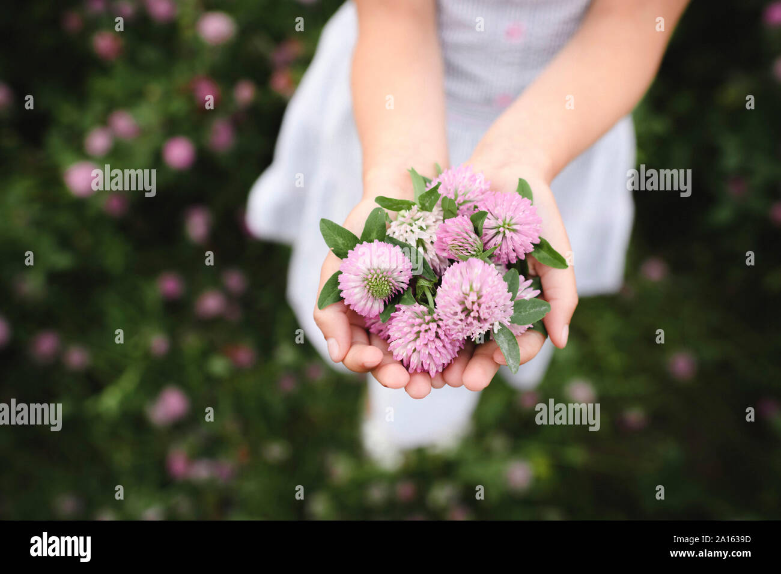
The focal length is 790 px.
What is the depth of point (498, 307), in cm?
32.3
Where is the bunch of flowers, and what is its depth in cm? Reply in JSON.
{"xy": [442, 269], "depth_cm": 34.8}
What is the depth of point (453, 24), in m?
0.398
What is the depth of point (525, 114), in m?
0.378
